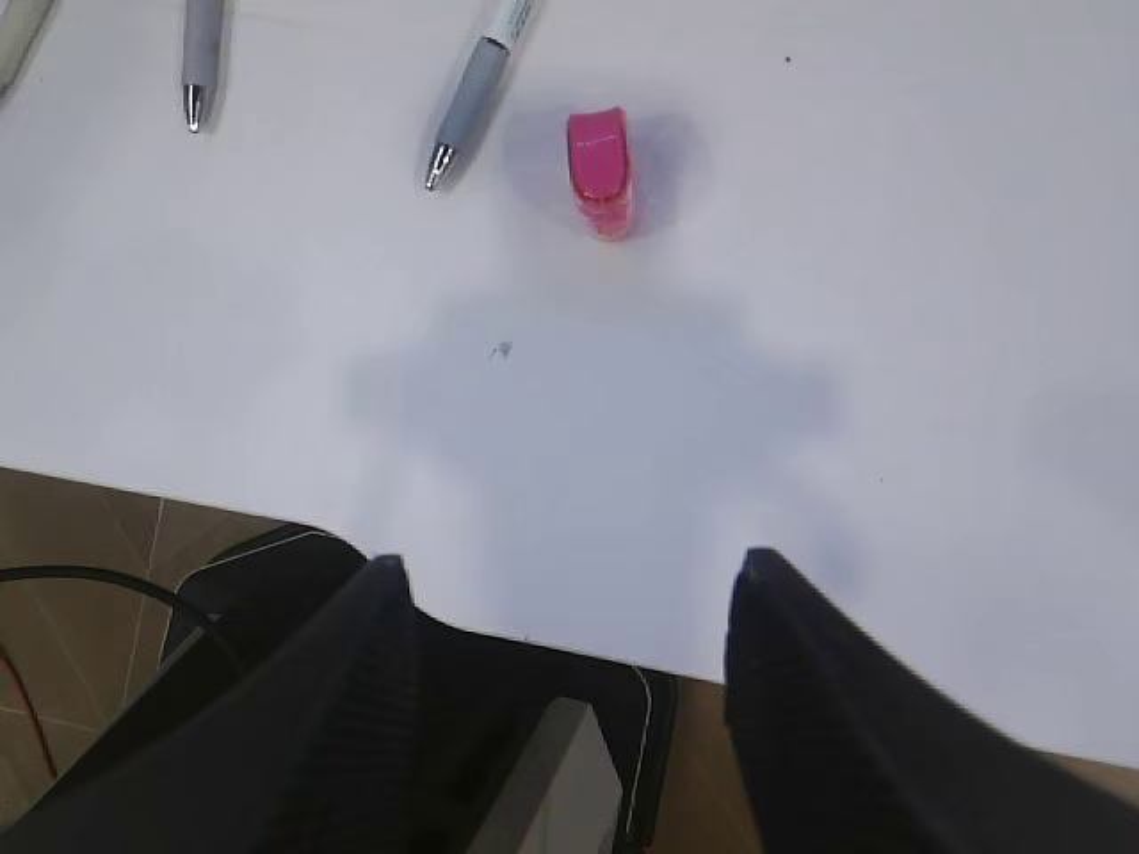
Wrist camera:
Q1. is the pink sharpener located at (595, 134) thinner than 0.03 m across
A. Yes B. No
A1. A.

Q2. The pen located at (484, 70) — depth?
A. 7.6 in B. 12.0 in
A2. B.

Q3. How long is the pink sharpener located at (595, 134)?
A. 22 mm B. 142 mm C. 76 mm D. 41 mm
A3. D.

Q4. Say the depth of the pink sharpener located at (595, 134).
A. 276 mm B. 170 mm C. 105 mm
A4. A.

